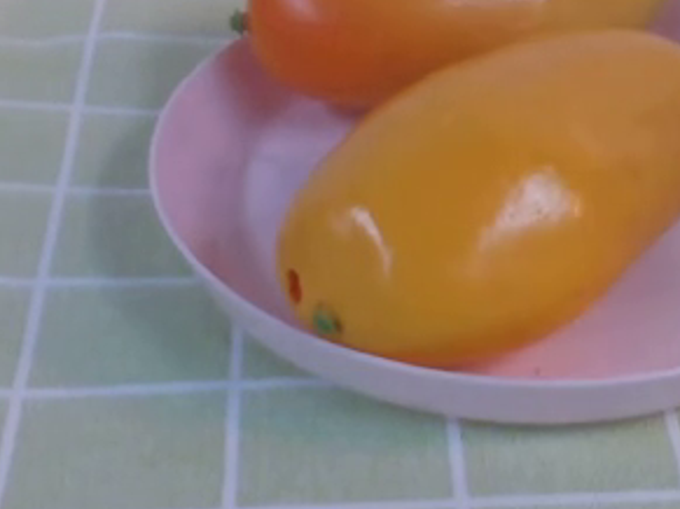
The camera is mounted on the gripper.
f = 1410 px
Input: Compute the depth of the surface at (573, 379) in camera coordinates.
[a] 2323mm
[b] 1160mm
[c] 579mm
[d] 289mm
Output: [d] 289mm
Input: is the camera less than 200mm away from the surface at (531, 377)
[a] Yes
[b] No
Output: [b] No
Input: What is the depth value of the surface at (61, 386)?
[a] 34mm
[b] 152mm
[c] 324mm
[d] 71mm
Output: [c] 324mm
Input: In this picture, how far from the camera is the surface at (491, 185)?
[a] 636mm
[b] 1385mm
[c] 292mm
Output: [c] 292mm
